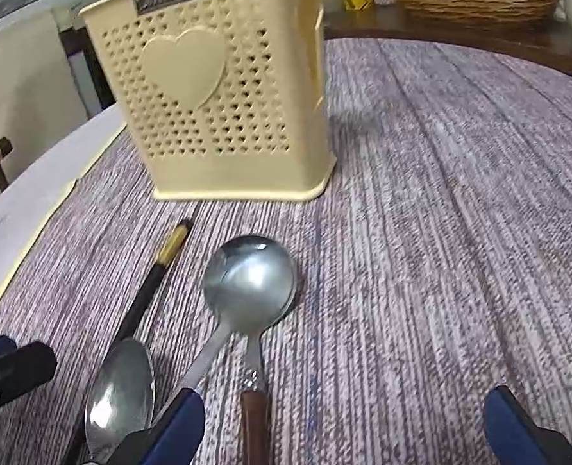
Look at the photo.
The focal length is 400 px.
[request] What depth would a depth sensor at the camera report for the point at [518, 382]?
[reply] roughly 12.7 cm
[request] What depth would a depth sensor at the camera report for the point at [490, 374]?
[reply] roughly 13.4 cm
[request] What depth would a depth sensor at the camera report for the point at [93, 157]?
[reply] roughly 40.0 cm
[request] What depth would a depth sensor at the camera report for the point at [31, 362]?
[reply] roughly 13.7 cm
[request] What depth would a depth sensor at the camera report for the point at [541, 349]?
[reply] roughly 13.5 cm
